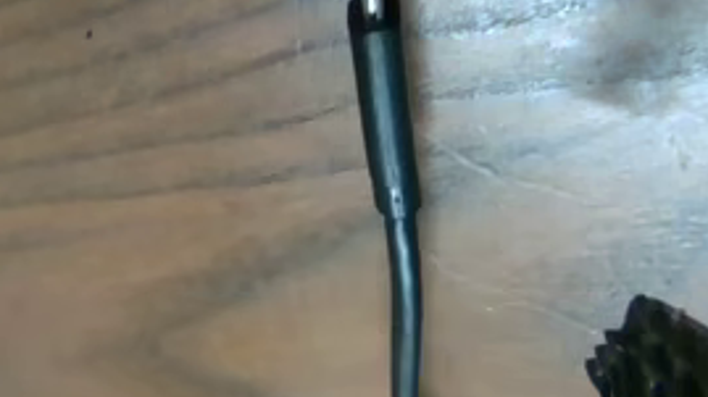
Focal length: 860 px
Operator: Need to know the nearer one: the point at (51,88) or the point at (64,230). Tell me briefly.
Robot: Should be the point at (51,88).
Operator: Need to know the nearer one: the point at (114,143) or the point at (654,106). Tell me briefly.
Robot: Should be the point at (654,106).
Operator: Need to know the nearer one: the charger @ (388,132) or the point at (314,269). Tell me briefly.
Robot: Should be the charger @ (388,132).
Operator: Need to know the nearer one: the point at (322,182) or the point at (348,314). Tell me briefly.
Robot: Should be the point at (322,182).
